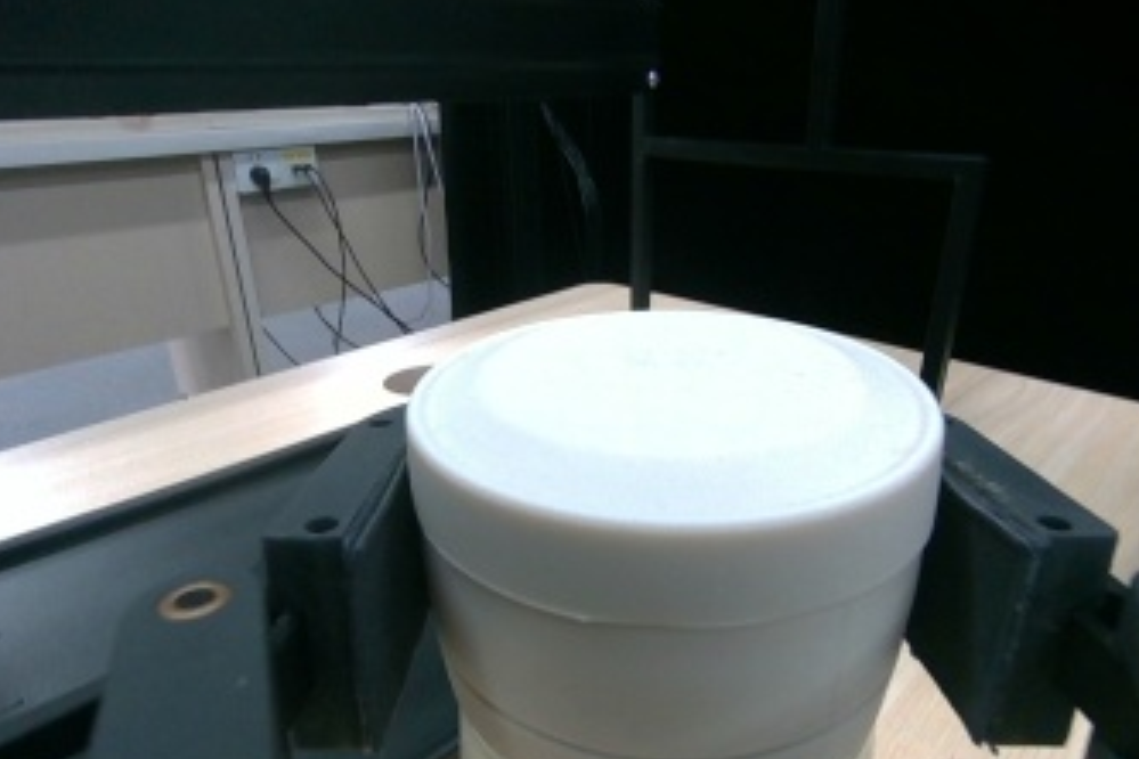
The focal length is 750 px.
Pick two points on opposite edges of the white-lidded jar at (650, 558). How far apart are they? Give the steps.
True span ~ 5.0 cm
Edges: (429, 558), (918, 558)
Span in pixels = 918 - 429 = 489 px
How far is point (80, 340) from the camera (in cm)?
129.0
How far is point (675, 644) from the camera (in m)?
0.07
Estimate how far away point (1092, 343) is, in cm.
88.3
